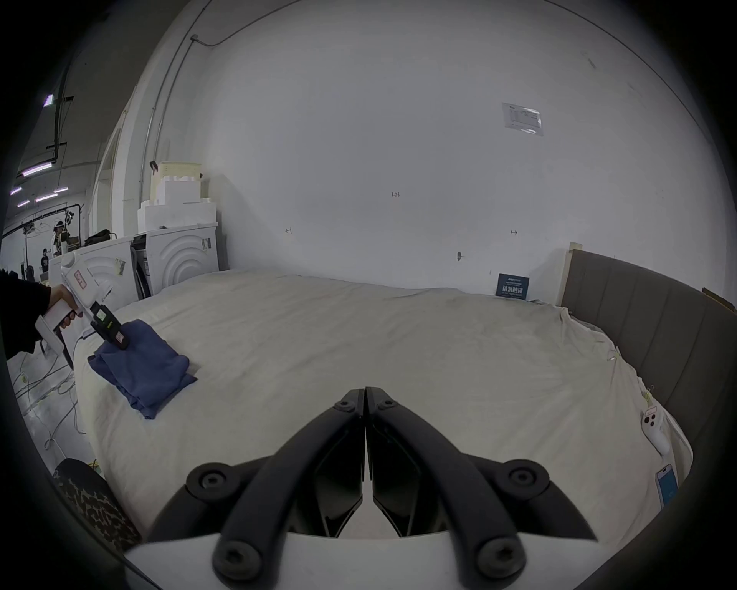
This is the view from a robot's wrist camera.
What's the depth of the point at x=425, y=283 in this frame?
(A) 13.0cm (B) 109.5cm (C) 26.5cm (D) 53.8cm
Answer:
B
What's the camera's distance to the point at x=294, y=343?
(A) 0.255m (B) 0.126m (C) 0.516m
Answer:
C
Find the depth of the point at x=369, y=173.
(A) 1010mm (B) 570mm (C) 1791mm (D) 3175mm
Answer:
A
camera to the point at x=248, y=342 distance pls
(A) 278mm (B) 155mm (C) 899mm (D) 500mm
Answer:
D
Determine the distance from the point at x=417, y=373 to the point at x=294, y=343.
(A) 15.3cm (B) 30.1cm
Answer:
B
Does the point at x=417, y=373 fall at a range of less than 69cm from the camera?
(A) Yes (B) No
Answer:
A
